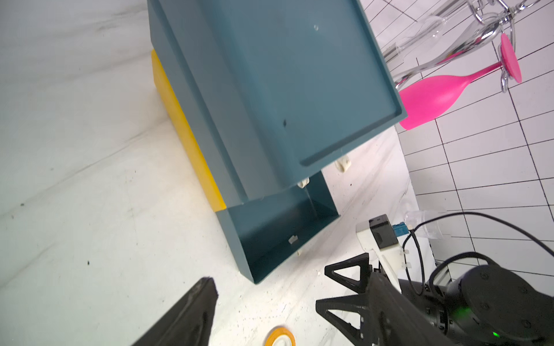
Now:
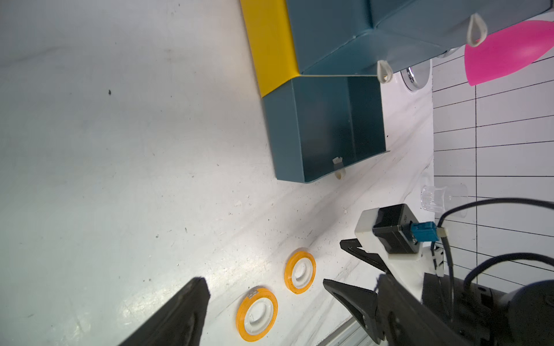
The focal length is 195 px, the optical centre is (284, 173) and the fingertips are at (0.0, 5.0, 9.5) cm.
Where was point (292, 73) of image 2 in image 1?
[224, 205]
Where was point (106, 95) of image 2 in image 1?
[86, 266]
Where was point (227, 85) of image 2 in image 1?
[183, 213]
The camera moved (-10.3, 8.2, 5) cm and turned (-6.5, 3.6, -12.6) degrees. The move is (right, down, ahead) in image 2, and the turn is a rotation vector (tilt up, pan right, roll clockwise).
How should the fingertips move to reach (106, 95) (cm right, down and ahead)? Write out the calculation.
In image 1: (86, 266)
Lens distortion: small, but non-square pixels can throw off triangulation
Depth by eye ≈ 16.0 cm
Right of the camera ≈ -14.7 cm
Down from the camera ≈ -6.0 cm
From the fingertips = (right, down, depth) - fingertips = (-14.7, -6.0, 16.0) - (0.0, 5.0, 9.5) = (-14.7, -11.0, 6.5) cm
Between the fingers? no
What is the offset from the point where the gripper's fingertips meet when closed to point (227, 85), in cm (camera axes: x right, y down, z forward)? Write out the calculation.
In image 1: (183, 213)
Lens distortion: small, but non-square pixels can throw off triangulation
Depth by eye ≈ 22.2 cm
Right of the camera ≈ -6.5 cm
Down from the camera ≈ -9.4 cm
From the fingertips = (right, down, depth) - fingertips = (-6.5, -9.4, 22.2) - (0.0, 5.0, 9.5) = (-6.5, -14.4, 12.7) cm
Between the fingers? no
